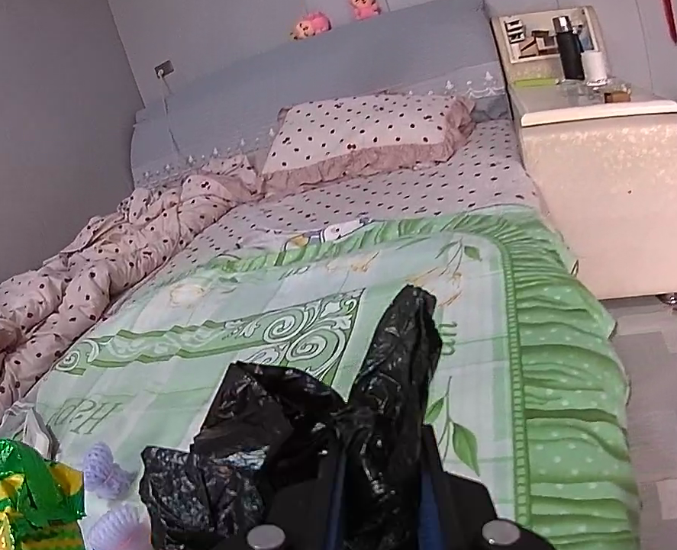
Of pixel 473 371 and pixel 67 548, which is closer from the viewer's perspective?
pixel 67 548

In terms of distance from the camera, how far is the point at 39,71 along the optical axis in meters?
1.900

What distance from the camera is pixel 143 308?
0.933m

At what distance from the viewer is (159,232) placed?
1.679 m

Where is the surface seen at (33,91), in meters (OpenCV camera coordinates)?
(-1.539, -0.964, 1.867)

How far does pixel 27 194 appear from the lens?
1.839 m

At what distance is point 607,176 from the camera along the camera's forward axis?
104.4cm

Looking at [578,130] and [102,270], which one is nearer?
[578,130]

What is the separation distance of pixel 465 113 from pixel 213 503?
1756 mm

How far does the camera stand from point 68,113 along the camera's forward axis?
2088 millimetres

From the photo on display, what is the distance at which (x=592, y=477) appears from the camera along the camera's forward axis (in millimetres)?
309

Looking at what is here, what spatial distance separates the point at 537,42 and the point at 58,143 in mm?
2286

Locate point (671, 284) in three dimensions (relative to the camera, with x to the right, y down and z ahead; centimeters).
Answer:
(94.5, 0.1, 109.9)

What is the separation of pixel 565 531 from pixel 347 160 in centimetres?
149.6

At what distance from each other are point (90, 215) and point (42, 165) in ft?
1.284

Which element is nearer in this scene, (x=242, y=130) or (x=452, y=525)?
(x=452, y=525)

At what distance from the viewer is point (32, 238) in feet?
6.054
